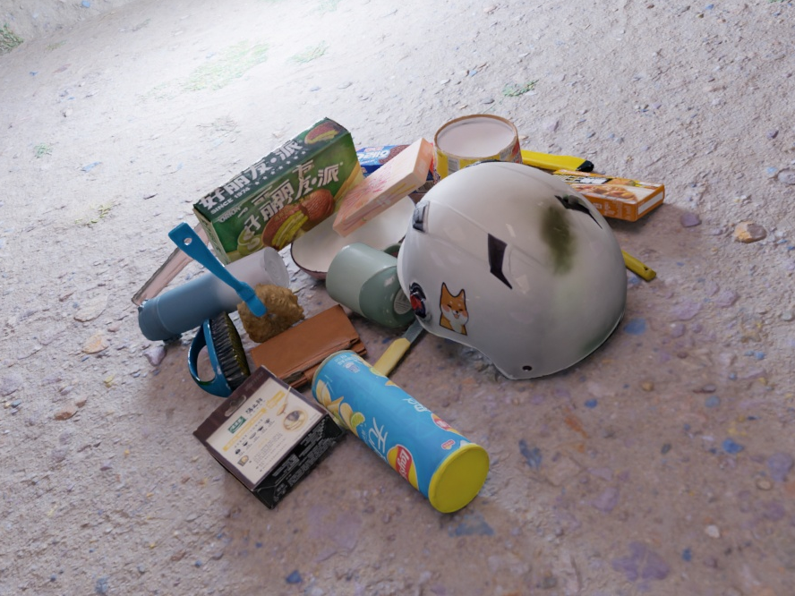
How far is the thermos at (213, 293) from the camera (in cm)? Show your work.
Edge pixels: (139, 328), (284, 262)
Real span parallel to the image plane ≈ 21.7 cm
Span in the image = √((284 − 139)² + (328 − 262)²) = 159 px
Focal length ≈ 820 px
Distance = focal length × real span / span in the image = 820 × 21.7 / 159 = 111.9 cm
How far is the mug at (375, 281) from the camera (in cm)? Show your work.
Edge pixels: (327, 272), (414, 317)
Real span parallel to the image plane ≈ 12.3 cm
Span in the image = √((414 − 327)² + (317 − 272)²) = 98 px
Distance = focal length × real span / span in the image = 820 × 12.3 / 98 = 102.9 cm
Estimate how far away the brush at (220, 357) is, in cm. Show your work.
Edge pixels: (222, 313), (222, 397)
Real span parallel to the image plane ≈ 10.7 cm
Span in the image = 397 − 313 = 84 px
Distance = focal length × real span / span in the image = 820 × 10.7 / 84 = 104.5 cm
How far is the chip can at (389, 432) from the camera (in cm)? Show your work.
Edge pixels: (323, 360), (477, 495)
Real span parallel to the image plane ≈ 20.8 cm
Span in the image = √((477 − 323)² + (495 − 360)²) = 205 px
Distance = focal length × real span / span in the image = 820 × 20.8 / 205 = 83.2 cm
